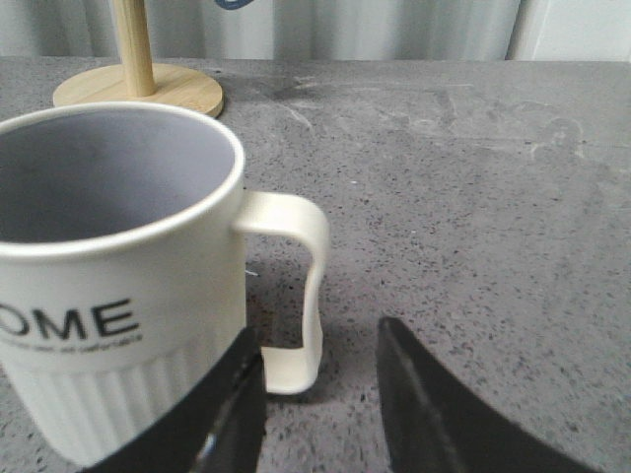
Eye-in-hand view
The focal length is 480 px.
I'd like the distance from the camera to the surface at (x=374, y=21). Report lengths in centimetres.
Answer: 53.7 centimeters
Tell me how far into the scene the surface at (x=44, y=421) sits, measured from the camera. Report lengths in centimetres.
Answer: 14.6 centimeters
is the surface at (x=208, y=267) behind the surface at (x=519, y=408) depth-wise
Answer: no
Say which is nearer to the lens: the surface at (x=349, y=411) or the surface at (x=67, y=418).
Answer: the surface at (x=67, y=418)
How far away from the viewer does the surface at (x=282, y=306) sit (centimetres)?
Answer: 22.6 centimeters
